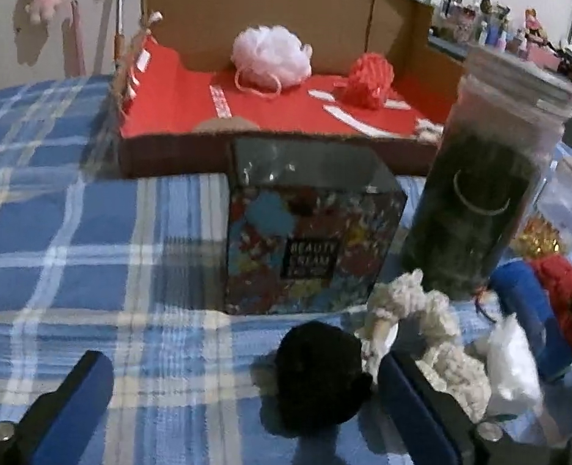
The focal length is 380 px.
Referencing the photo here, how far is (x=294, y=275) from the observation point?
15.3cm

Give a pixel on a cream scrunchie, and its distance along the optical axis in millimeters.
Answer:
(434, 330), 146 millimeters

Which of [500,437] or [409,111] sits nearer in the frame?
[500,437]

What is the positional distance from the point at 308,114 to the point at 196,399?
0.288 metres

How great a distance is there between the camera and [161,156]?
214mm

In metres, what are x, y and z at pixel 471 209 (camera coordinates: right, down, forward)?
(0.086, -0.011, 0.159)

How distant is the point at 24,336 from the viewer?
0.417ft

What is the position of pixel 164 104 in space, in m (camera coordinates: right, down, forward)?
(-0.098, -0.107, 0.284)

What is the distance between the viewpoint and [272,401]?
132mm

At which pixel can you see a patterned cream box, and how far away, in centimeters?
(305,232), 14.0 centimeters

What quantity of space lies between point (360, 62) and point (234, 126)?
199 mm

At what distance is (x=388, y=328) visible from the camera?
149mm

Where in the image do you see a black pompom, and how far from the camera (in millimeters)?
(321, 379), 116 millimeters

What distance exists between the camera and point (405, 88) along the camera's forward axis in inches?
18.53

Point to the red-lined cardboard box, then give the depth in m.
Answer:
(183, 104), 0.328 m

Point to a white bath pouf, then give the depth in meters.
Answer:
(272, 52), 0.357 meters

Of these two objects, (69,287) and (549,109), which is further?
(69,287)

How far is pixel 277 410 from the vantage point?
0.128 meters

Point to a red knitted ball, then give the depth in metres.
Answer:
(370, 76), 0.379 metres

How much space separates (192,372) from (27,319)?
7.9 centimetres

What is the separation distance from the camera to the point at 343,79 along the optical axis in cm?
47.3

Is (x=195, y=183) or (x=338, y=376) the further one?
(x=195, y=183)

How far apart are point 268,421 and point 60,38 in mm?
1420
